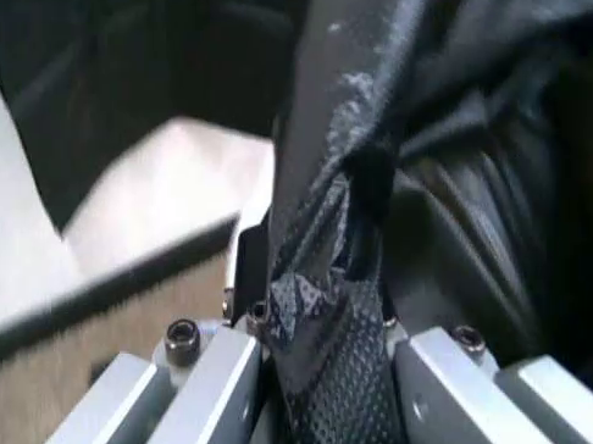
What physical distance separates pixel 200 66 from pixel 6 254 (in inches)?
10.13

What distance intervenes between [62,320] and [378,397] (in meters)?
0.527

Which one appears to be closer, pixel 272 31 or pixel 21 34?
pixel 21 34

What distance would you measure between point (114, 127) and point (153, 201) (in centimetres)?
11.2

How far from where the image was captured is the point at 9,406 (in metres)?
0.442

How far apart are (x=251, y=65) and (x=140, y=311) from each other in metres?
0.305

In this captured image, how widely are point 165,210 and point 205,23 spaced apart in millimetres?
210

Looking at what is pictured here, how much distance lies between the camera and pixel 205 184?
537 mm

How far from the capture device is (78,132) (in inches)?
14.00

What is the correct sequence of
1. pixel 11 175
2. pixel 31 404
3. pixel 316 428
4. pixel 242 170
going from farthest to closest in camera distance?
pixel 242 170, pixel 31 404, pixel 11 175, pixel 316 428

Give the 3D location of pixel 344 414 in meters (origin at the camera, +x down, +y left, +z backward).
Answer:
(0.030, -0.010, -0.083)

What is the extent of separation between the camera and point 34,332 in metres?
0.476

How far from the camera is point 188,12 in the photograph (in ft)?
1.220

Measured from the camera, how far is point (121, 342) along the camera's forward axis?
1.669 ft

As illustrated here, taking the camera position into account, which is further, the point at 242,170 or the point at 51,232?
the point at 242,170

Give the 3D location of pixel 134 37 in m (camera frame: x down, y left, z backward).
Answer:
(-0.132, 0.154, -0.364)

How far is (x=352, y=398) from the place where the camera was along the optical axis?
0.083m

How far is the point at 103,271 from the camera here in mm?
500

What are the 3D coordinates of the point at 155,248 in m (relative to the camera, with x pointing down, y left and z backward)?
(0.027, 0.196, -0.537)

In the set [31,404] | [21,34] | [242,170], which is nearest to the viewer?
[21,34]

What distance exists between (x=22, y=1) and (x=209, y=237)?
1.162ft

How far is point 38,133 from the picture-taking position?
310 millimetres

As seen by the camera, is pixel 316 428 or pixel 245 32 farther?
pixel 245 32
